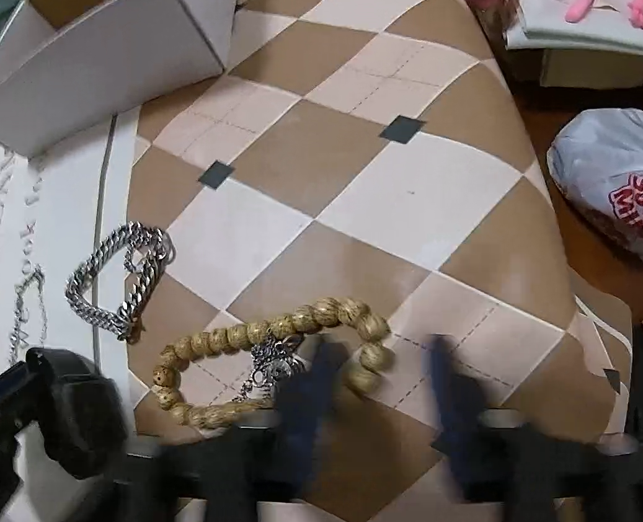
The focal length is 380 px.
Q1. How far off is pixel (245, 157) from whoever took this picture, in inches? Reply in plain English.
A1. Maybe 6.3 in.

Q2. Please give distance of pixel (396, 468) from pixel (226, 464). Answer in inches. Reply in plain English.
A2. Straight line: 2.6 in.

Q3. Of the two, pixel (586, 334) and pixel (226, 464), which is closest to the camera? Reply in plain English.
A3. That would be pixel (226, 464).

